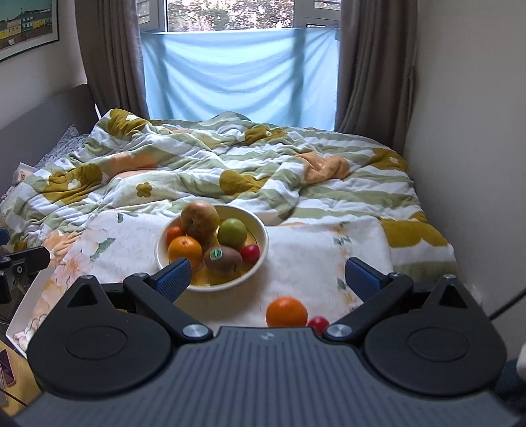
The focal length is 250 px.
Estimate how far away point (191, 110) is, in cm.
155.8
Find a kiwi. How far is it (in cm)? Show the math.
Position in the image: (223, 260)
Edges: (204, 254), (241, 265)
Span in the image = √((241 - 204)² + (265 - 254)²) = 39 px
True span ≈ 6.0 cm
Depth = focal length · true span / span in the image = 250 · 6.0 / 39 = 38.5 cm
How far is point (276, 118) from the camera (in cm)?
153.5
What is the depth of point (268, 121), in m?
1.552
